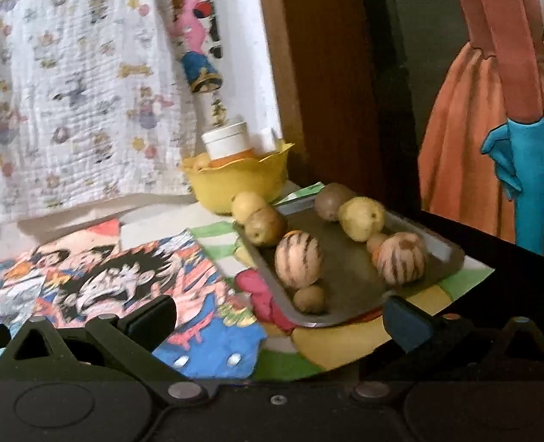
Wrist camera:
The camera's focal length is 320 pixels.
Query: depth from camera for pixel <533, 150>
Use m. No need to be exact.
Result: About 0.36 m.
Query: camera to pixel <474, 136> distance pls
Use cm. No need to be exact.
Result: About 46 cm.
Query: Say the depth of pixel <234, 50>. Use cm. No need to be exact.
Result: About 62 cm.
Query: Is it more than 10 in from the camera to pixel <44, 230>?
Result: Yes.
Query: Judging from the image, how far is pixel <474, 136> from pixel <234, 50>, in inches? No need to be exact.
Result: About 20 in.
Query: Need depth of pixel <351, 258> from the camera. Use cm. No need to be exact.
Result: About 36 cm.
